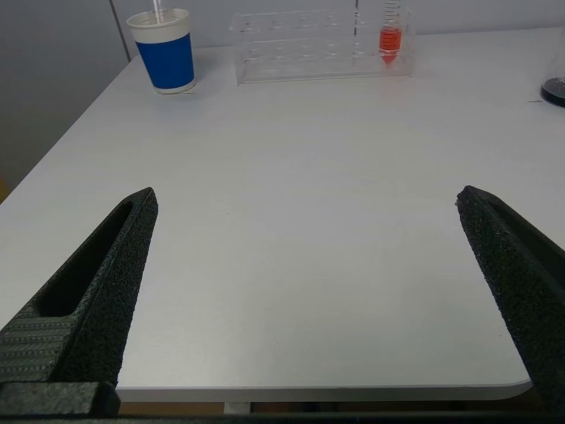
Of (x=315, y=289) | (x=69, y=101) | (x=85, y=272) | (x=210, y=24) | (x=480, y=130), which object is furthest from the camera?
(x=69, y=101)

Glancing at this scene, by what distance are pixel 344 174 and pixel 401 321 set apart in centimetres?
15.6

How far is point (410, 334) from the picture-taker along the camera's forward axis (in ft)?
0.742

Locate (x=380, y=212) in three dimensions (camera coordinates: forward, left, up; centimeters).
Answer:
(30.8, -7.9, -0.1)

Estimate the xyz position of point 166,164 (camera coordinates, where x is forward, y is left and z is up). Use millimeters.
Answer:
(385, 118, 48)

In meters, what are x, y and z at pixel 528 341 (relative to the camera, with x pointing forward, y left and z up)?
(0.085, -0.055, -0.029)

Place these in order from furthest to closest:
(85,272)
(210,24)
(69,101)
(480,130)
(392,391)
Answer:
(69,101) → (210,24) → (480,130) → (392,391) → (85,272)

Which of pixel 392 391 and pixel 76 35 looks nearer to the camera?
pixel 392 391

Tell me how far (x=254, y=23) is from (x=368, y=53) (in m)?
0.235

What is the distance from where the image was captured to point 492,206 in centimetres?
10.5

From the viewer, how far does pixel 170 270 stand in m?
0.278

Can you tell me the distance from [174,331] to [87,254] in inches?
6.55

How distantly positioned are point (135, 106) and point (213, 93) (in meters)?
0.103

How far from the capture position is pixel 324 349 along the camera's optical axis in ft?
0.733

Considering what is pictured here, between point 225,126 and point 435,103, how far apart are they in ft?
0.806

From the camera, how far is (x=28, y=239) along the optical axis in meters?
0.315

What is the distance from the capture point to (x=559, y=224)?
0.928 feet

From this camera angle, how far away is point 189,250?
292mm

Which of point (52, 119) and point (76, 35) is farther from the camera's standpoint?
point (52, 119)

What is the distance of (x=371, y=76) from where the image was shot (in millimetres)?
508

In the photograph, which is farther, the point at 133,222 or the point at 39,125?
the point at 39,125

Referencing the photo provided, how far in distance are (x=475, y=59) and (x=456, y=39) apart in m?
0.093

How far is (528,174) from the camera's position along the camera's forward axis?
329 millimetres
